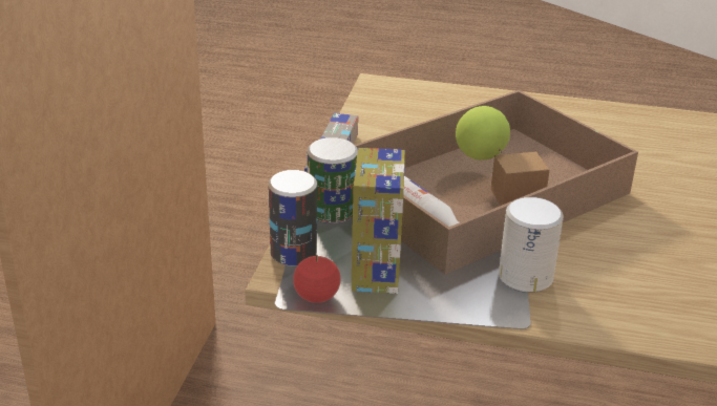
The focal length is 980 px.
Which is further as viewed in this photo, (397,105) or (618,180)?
(397,105)

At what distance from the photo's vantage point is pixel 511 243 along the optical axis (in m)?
1.293

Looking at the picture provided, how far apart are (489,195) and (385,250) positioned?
0.309 meters

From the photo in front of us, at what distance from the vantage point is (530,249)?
4.203 ft

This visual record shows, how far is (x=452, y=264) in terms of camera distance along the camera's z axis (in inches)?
53.30

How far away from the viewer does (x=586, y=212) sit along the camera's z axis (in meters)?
1.495

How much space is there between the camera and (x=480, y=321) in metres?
1.270

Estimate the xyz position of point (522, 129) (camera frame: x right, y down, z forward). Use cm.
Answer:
(28.3, -12.7, 169.7)

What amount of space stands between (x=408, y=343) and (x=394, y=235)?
1091 millimetres

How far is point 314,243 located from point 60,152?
0.425m

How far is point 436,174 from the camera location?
5.168ft

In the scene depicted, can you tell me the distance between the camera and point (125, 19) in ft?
5.316

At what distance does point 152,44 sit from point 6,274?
54.6 cm

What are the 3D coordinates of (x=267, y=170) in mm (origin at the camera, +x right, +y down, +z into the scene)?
(-279, -99, 2973)

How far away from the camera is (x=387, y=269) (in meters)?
1.293

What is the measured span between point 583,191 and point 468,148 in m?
0.181

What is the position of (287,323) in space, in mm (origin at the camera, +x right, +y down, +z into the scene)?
(-173, 292, 2362)

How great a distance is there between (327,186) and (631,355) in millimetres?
477

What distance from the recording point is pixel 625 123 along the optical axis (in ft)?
5.749

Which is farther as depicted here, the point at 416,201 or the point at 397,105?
the point at 397,105
